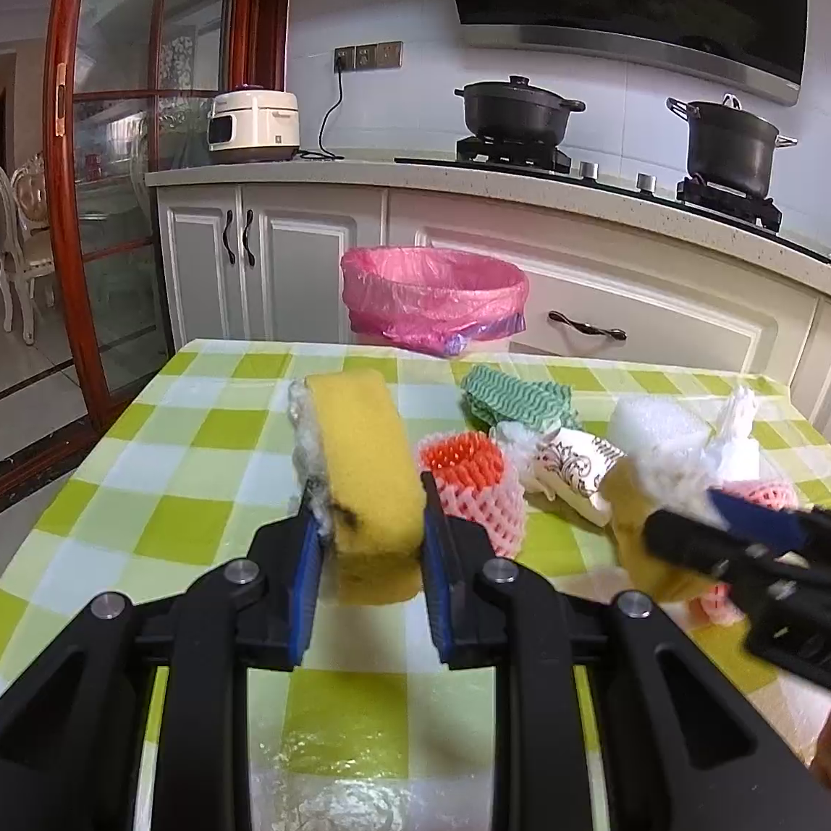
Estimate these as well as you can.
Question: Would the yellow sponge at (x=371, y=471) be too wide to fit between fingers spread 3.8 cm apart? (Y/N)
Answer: N

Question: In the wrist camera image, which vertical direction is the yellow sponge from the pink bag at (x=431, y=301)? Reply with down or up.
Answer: down

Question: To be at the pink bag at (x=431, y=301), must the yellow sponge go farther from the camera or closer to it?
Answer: farther

